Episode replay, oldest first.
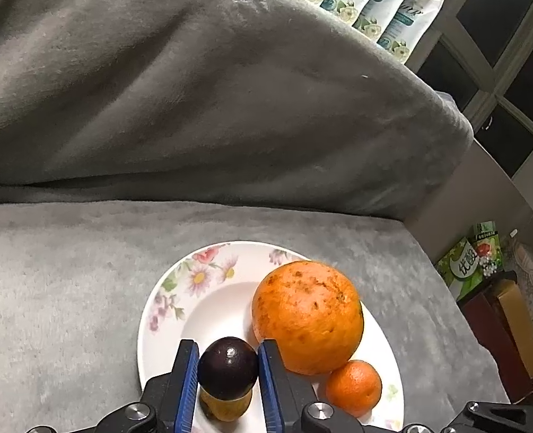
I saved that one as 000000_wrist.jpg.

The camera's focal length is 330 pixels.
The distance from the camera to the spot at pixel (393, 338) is 272 mm.
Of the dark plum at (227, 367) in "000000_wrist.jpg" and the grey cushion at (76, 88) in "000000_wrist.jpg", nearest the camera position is the dark plum.
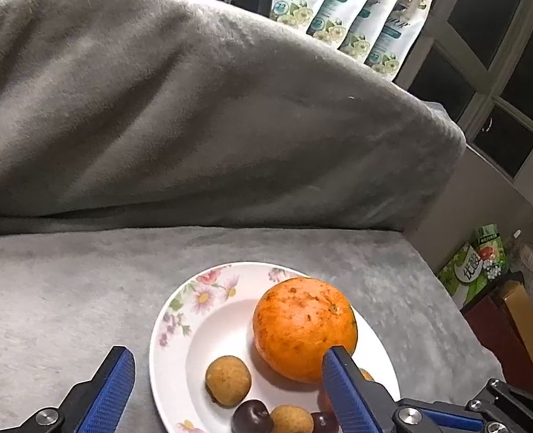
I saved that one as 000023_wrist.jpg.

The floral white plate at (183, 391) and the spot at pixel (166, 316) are 45 mm apart.
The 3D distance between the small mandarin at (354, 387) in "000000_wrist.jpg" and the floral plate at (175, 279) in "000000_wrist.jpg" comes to 122 mm.
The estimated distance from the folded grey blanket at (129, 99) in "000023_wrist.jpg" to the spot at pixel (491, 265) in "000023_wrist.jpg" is 786 mm.
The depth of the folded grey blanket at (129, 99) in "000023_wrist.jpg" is 193 mm.
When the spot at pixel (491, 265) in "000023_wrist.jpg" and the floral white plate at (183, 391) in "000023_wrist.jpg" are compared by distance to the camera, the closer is the floral white plate at (183, 391) in "000023_wrist.jpg".
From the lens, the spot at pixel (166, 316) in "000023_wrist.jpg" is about 177 mm away.
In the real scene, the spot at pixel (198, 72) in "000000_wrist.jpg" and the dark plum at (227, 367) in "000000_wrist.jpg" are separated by 175 mm, point to point.
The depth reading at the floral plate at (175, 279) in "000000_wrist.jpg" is 175 mm.
